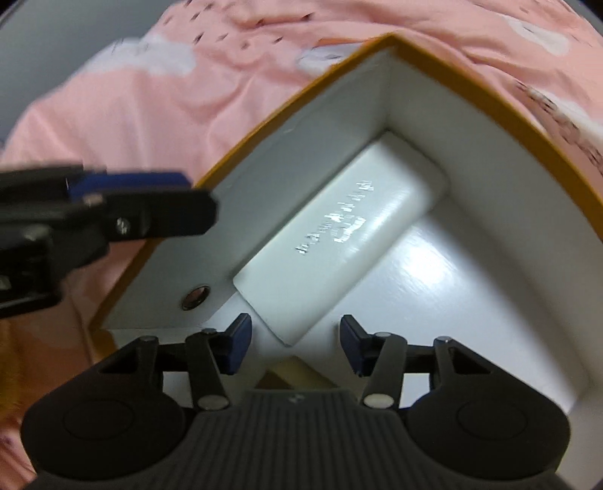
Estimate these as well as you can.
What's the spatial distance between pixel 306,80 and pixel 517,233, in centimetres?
~21.1cm.
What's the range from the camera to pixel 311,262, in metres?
~0.183m.
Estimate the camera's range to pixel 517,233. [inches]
~5.6in.
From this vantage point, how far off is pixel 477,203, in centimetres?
~16.2cm.
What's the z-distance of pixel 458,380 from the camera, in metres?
~0.058m.
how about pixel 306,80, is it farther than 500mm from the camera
No.
